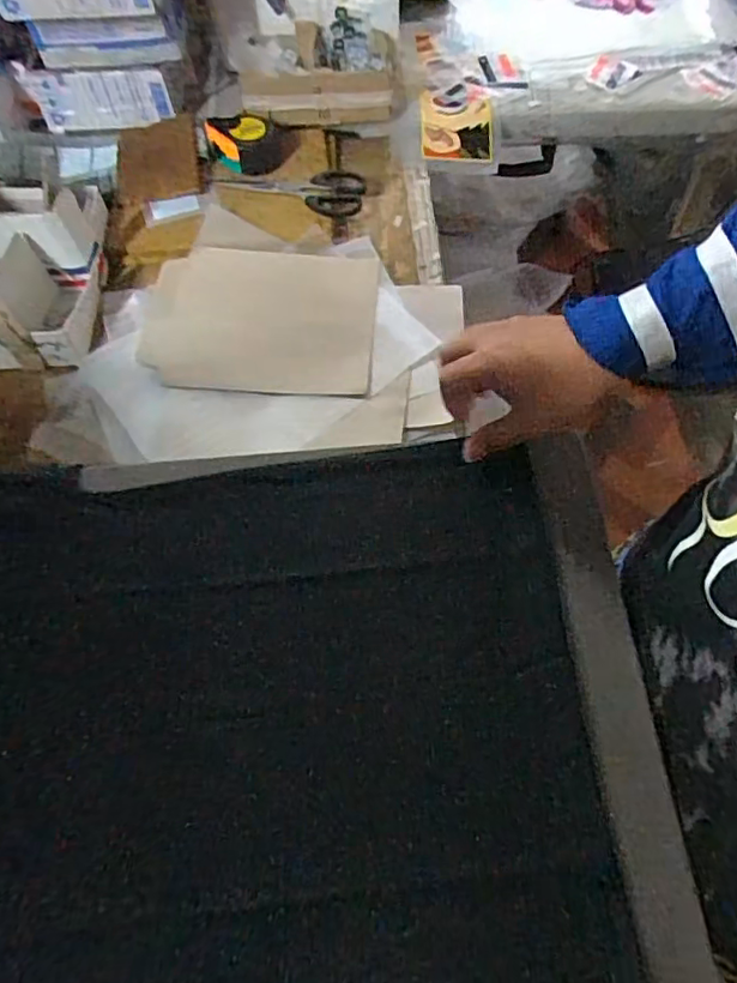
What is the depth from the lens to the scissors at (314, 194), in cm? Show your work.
Edges: (216, 182), (365, 197)
Physical size across the line of sight ≈ 17.3 cm
Apparent size = √((365 - 216)² + (197 - 182)²) = 150 px
Focal length ≈ 670 px
Distance from the camera = focal length · physical size / apparent size = 670 · 17.3 / 150 = 77.3 cm
